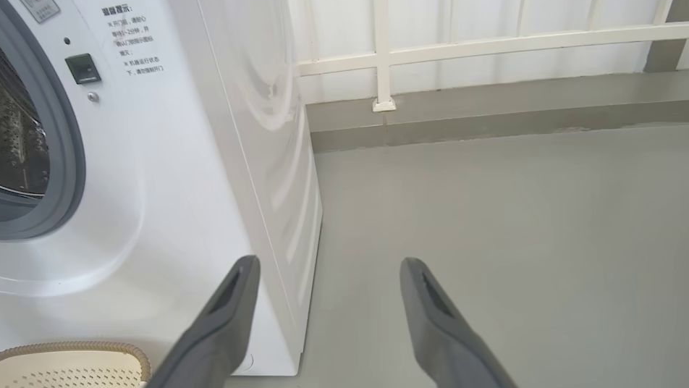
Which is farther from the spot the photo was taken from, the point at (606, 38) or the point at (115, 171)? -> point at (606, 38)
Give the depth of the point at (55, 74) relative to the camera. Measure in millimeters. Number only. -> 270
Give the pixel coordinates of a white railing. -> (507, 43)
